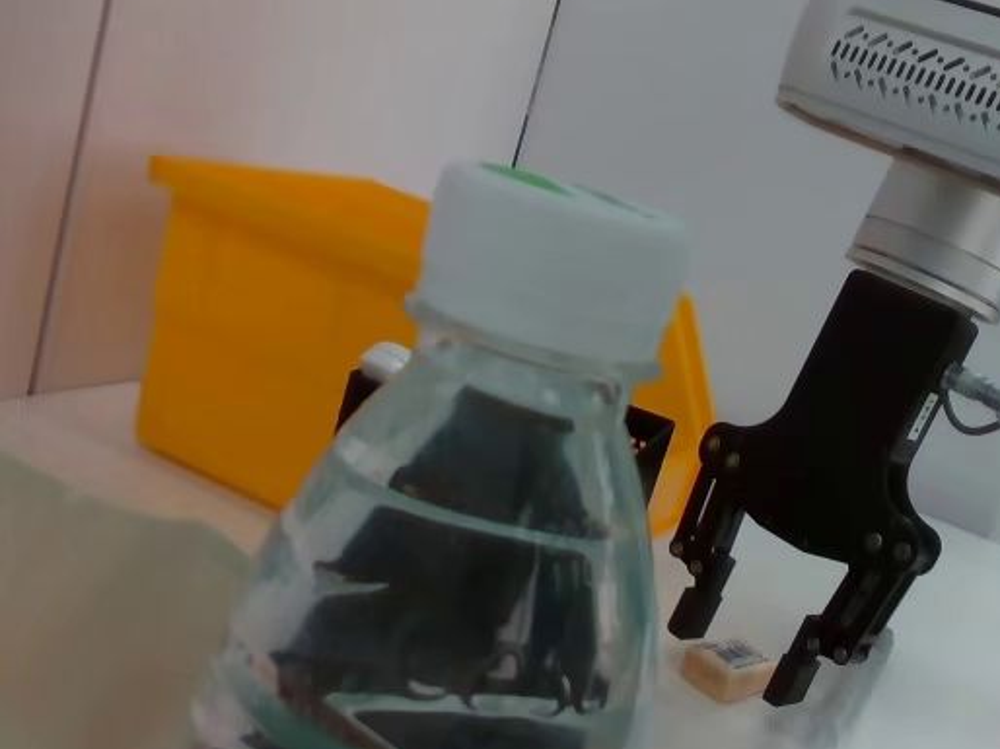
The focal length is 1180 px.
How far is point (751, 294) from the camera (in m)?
0.826
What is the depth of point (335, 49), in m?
0.612
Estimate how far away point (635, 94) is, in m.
0.830
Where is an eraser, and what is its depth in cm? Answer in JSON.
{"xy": [724, 668], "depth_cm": 43.7}
